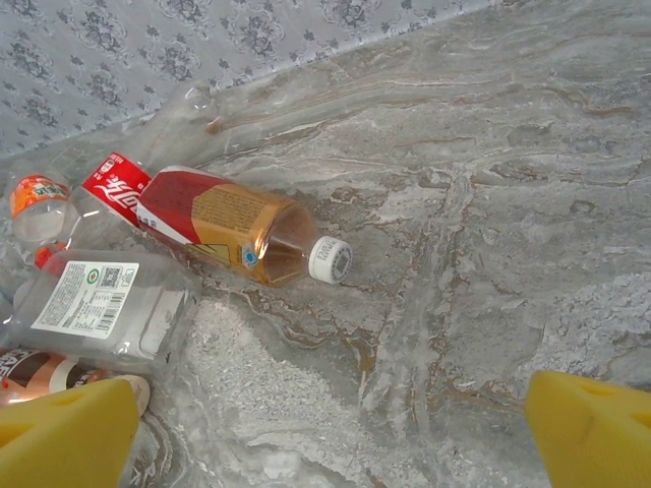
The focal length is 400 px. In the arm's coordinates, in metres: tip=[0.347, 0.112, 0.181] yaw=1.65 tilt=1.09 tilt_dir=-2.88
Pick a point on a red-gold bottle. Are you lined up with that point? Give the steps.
Red-gold bottle: pixel (229, 229)
Going straight down, the gripper lands at: (429, 467)
Gap right in the picture ≈ -0.105 m
Gap up in the picture ≈ 0.145 m
Picture right, in the arm's axes = (cos(yaw), sin(yaw)) = (cos(1.65), sin(1.65)) = (-0.079, 0.997)
Picture up, in the arm's axes = (-sin(yaw), cos(yaw)) = (-0.997, -0.079)
Move = gap right * picture right + gap up * picture up = -0.105 * (-0.079, 0.997) + 0.145 * (-0.997, -0.079) = (-0.136, -0.116) m
Goal = tip + move = (0.347, 0.112) + (-0.136, -0.116) = (0.211, -0.004) m
Distance to move = sqrt((-0.136)^2 + (-0.116)^2) = 0.179 m
Lined up (within 0.02 m)? 0.179 >= 0.02, so no
